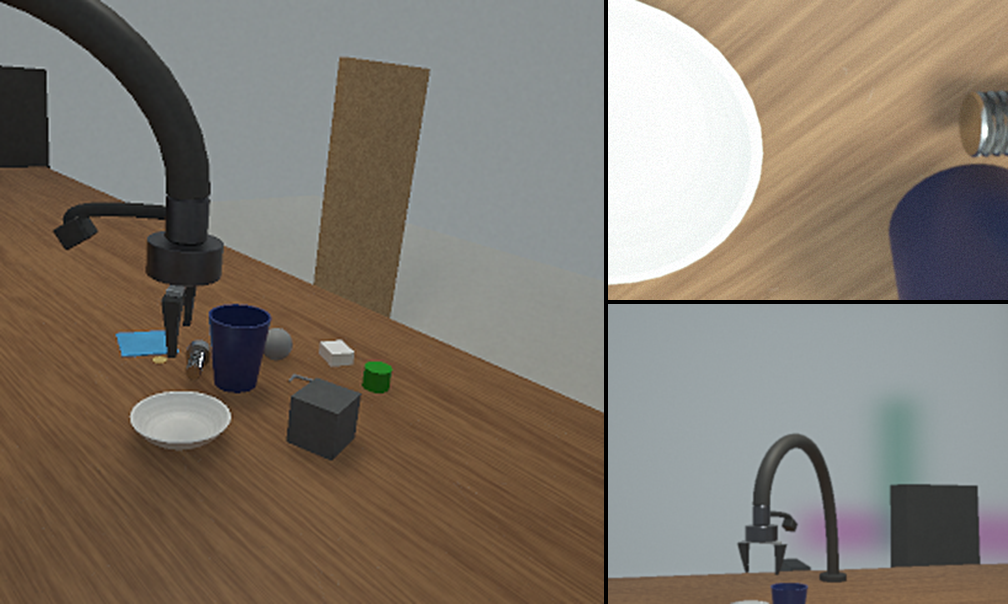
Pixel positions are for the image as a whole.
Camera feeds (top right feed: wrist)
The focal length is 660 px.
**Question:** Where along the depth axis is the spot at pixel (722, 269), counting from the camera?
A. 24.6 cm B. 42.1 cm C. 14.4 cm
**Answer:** A

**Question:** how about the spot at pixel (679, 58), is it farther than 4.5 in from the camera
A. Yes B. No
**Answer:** A

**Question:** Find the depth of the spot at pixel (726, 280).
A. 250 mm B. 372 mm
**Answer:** A

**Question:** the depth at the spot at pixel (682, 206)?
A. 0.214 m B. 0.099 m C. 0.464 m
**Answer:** A

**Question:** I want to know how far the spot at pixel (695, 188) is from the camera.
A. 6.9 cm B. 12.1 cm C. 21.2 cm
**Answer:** C

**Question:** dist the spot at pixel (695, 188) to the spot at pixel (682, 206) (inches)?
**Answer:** 0.3 in.

